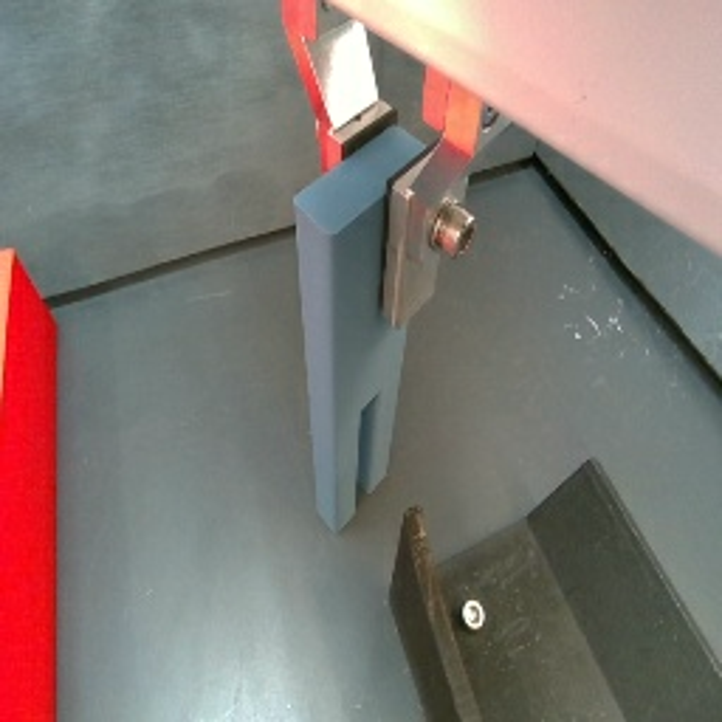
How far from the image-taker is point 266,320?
296 millimetres

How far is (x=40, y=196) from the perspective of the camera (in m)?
0.284

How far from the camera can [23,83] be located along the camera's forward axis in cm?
27.4

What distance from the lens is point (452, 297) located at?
1.008 feet

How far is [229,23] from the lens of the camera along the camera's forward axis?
0.301 meters

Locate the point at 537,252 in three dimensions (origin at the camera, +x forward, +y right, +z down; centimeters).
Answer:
(33.0, 13.9, -6.3)

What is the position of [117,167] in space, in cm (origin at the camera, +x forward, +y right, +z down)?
(29.4, -15.8, -9.9)

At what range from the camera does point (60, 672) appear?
196 mm

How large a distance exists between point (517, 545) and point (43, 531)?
0.233 meters

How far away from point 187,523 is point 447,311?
7.43 inches

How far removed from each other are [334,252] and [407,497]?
14.6cm

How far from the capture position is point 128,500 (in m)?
0.235

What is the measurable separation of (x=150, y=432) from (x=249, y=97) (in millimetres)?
186

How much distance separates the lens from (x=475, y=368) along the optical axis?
27.9cm

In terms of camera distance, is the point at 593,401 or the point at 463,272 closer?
the point at 593,401

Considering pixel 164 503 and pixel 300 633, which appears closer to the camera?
pixel 300 633

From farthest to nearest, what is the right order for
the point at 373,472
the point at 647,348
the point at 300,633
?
the point at 647,348 → the point at 373,472 → the point at 300,633

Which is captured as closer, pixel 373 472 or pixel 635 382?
pixel 373 472

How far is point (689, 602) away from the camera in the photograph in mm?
213

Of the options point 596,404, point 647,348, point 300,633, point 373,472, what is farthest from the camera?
point 647,348

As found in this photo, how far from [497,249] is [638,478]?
15.1cm

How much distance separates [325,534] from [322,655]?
4.3 cm

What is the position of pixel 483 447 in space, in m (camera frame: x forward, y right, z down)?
(0.253, 0.075, 0.036)
